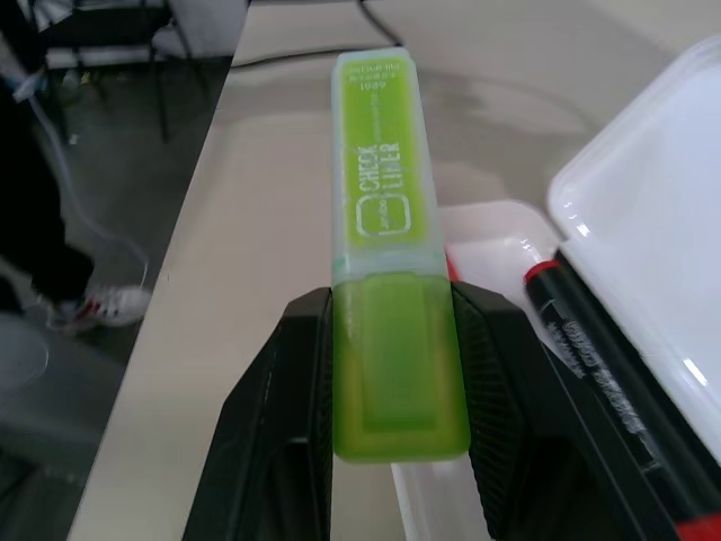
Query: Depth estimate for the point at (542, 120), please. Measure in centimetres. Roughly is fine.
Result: 30 cm.
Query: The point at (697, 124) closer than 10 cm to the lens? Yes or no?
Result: No.
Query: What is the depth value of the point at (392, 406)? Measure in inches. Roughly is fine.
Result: 3 in.
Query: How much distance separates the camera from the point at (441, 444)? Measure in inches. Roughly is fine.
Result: 3 in.
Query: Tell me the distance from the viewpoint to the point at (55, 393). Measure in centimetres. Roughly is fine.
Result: 31 cm.
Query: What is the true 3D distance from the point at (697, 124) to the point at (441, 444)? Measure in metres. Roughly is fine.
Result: 0.17 m.
